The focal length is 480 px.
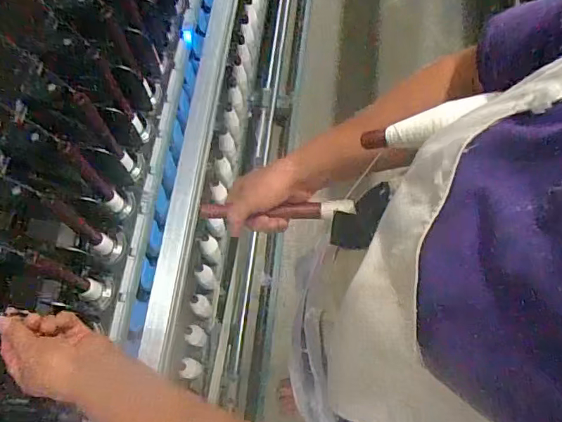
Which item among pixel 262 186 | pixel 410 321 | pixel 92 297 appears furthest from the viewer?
pixel 92 297

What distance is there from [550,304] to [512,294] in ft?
0.06

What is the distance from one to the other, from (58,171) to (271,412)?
917 millimetres

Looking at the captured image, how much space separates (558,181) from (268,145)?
143.3 cm

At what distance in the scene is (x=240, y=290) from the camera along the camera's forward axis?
4.193ft

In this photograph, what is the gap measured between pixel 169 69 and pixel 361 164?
1.692ft

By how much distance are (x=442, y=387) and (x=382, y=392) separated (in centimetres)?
3.8

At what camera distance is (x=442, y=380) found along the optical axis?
224 mm

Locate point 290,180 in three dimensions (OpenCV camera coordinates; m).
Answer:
(0.011, -0.035, 0.549)

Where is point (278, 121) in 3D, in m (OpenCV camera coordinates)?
(-0.010, -0.310, 1.642)

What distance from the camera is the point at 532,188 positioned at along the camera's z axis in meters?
0.24

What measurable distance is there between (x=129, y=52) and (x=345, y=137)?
414 millimetres

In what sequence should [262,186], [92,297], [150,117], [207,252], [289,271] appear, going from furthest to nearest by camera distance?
1. [289,271]
2. [207,252]
3. [150,117]
4. [92,297]
5. [262,186]

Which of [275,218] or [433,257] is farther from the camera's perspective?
[275,218]

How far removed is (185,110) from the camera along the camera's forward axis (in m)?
0.97

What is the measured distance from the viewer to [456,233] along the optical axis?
0.864ft

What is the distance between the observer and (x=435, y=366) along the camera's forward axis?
0.23m

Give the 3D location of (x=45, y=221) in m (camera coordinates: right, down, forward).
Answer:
(-0.303, 0.013, 0.612)

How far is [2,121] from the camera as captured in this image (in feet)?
1.88

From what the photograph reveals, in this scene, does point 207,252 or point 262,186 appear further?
point 207,252

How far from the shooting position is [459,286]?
9.75 inches

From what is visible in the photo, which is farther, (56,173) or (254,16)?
(254,16)

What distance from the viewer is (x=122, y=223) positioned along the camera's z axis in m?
0.76
